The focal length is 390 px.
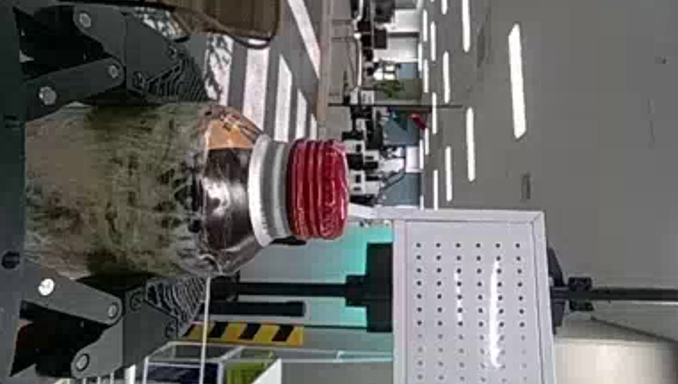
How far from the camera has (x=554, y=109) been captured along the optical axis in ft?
11.148

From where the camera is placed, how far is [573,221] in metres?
2.967

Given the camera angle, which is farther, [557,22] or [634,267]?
[557,22]

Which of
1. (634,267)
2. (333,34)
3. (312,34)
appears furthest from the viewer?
(333,34)

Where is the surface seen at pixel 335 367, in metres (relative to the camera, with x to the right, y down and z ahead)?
(-0.018, 0.949, 2.085)

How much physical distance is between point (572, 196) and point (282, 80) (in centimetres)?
327.3

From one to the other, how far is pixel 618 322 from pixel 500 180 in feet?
8.500

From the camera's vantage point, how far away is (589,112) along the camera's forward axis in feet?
9.226

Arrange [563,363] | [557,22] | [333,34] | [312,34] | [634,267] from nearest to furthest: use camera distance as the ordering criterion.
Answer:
[563,363] → [634,267] → [557,22] → [312,34] → [333,34]

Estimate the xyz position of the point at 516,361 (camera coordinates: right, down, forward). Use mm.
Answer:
(216, 206, 460)

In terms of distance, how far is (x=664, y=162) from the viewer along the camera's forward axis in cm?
204.3

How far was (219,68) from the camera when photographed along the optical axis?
290.8cm

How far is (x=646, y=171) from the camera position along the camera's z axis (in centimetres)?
217.6

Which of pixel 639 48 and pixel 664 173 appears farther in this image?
pixel 639 48

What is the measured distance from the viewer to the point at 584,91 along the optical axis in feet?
9.516

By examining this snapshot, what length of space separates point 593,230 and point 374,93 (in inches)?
278.88

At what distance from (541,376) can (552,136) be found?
11.379 ft

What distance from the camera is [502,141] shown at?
475.7 cm

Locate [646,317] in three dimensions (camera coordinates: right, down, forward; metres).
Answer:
(1.724, 0.703, 2.101)

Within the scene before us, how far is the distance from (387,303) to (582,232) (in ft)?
7.250

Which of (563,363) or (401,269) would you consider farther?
(563,363)

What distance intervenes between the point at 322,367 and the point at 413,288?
5.989 feet

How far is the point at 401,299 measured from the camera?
482 millimetres
